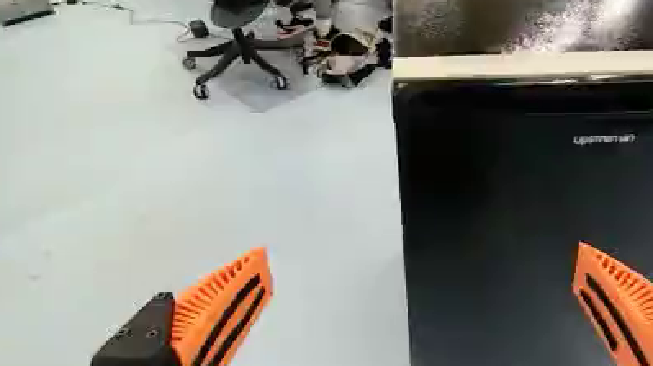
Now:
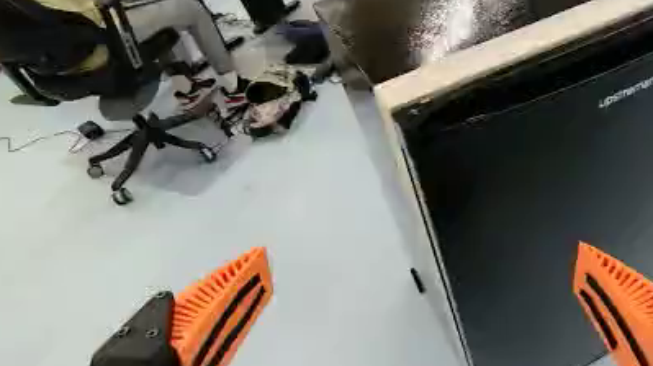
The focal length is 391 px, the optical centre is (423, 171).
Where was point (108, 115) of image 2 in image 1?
[216, 20]
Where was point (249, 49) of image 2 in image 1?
[352, 5]
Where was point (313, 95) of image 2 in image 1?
[388, 64]
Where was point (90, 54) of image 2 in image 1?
out of view
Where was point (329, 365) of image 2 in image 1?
[304, 293]
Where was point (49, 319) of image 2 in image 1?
[108, 167]
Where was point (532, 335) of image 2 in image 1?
[471, 332]
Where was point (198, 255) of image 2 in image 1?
[239, 163]
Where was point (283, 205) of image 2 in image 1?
[324, 148]
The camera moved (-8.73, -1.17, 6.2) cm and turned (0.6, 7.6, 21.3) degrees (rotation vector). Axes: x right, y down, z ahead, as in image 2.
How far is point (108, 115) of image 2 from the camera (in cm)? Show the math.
Same point in image 1: (216, 20)
Lens distortion: small
With the camera's turn undone = (216, 20) rotated by (-0.6, -7.6, -21.3) degrees = (100, 114)
Shift in x = 100 - 108 = -8 px, too small to triangulate
Depth by eye ~ 168.4 cm
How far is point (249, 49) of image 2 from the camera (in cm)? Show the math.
Same point in image 1: (352, 5)
Lens distortion: small
With the camera's turn undone = (352, 5) rotated by (-0.6, -7.6, -21.3) degrees = (240, 51)
Shift in x = 240 - 249 = -9 px, too small to triangulate
Depth by eye ~ 290.7 cm
